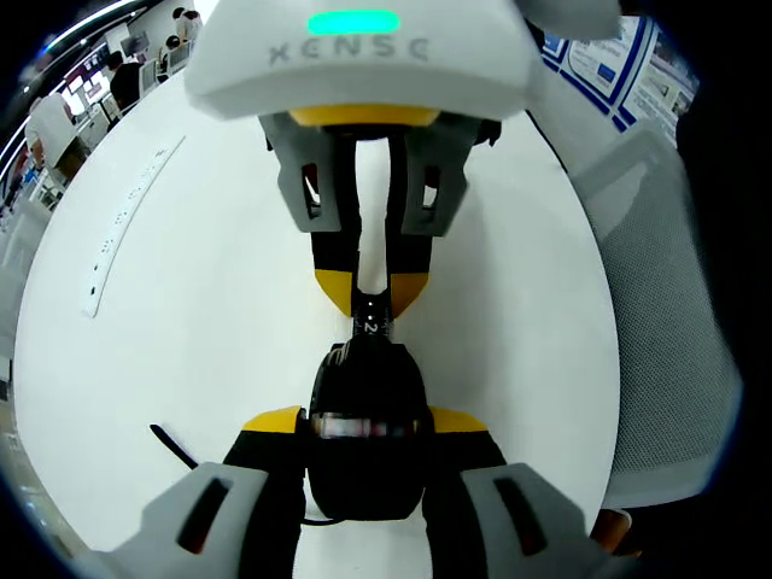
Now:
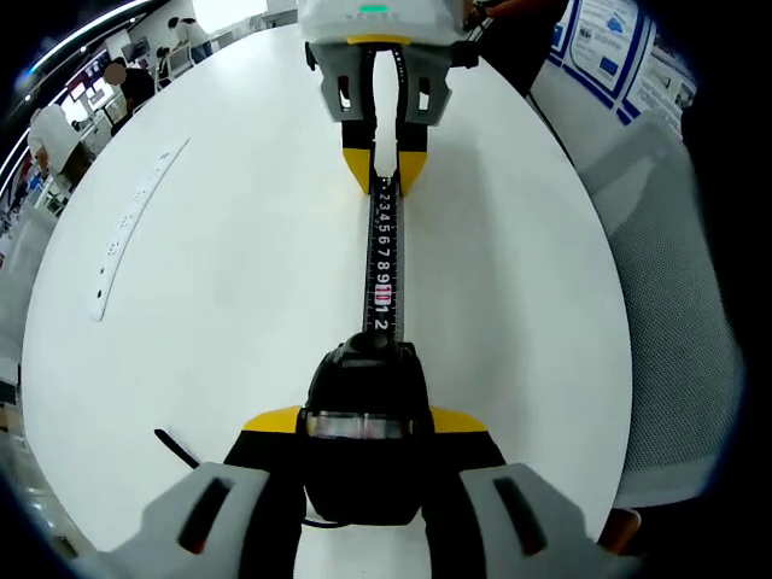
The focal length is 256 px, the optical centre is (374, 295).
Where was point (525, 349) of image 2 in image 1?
[513, 350]
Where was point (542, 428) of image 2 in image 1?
[530, 427]
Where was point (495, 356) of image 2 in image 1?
[483, 357]
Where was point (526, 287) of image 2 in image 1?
[515, 291]
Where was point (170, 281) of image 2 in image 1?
[165, 280]
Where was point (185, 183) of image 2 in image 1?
[181, 182]
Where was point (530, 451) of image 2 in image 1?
[519, 450]
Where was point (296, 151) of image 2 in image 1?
hidden
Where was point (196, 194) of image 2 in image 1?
[191, 193]
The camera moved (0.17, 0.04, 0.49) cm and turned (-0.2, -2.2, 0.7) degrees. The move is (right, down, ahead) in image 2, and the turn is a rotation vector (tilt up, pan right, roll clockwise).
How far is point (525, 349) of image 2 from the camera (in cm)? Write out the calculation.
Same point in image 1: (513, 350)
Lens distortion: too large to triangulate
Depth by eye ≈ 16.1 cm
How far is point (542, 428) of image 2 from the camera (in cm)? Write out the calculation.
Same point in image 1: (530, 427)
Lens distortion: too large to triangulate
Depth by eye ≈ 13.9 cm
